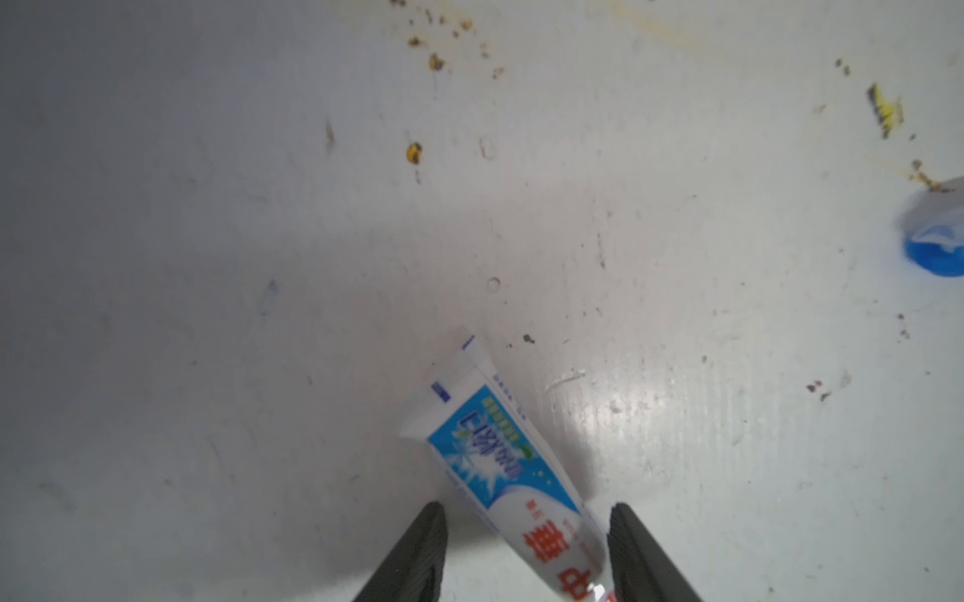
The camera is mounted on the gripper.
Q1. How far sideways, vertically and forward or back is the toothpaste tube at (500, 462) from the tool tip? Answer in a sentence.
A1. For the tool tip to get to the toothpaste tube at (500, 462), move it 0.1 inches to the left, 0.7 inches up and 0.0 inches forward.

